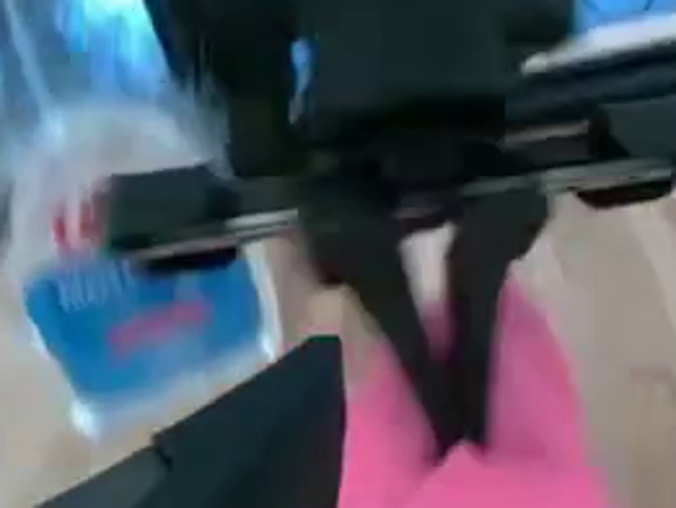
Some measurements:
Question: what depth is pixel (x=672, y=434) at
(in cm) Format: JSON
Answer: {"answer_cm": 31.4}

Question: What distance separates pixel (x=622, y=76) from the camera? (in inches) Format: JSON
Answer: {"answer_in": 22.0}

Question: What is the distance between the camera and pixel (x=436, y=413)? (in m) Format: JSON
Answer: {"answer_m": 0.244}

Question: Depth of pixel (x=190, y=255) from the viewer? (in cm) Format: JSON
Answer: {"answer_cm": 26.3}

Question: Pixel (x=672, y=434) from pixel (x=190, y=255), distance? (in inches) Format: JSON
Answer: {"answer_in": 7.7}

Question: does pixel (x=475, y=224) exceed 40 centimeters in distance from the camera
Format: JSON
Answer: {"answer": false}

